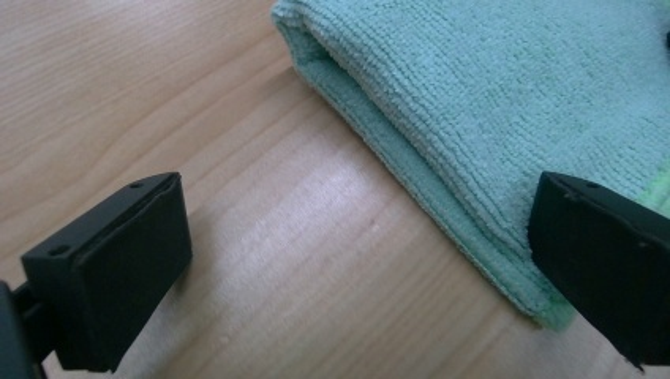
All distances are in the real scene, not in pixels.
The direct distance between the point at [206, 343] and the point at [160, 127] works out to 6.8 cm.
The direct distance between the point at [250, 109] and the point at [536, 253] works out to 9.3 cm.
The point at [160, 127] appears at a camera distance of 11.0 cm.
